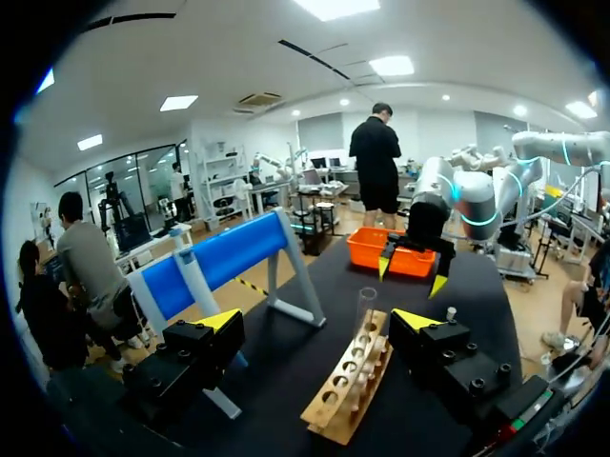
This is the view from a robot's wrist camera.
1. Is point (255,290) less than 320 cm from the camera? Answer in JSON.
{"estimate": true}
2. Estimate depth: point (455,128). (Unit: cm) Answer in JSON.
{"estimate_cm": 348.4}
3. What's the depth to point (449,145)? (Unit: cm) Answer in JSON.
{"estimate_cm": 374.5}
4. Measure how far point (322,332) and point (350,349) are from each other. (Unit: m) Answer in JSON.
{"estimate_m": 0.150}
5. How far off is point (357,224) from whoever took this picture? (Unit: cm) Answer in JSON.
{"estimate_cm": 335.3}
